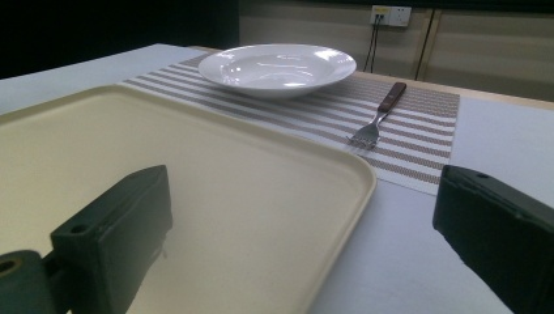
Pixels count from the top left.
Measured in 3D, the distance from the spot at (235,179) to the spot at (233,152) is 41 mm.
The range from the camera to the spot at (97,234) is 58 mm.
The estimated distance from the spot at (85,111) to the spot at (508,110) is 498 mm.
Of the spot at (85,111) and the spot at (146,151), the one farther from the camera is the spot at (85,111).
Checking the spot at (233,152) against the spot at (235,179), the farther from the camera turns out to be the spot at (233,152).
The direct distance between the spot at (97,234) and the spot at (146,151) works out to 219 mm.
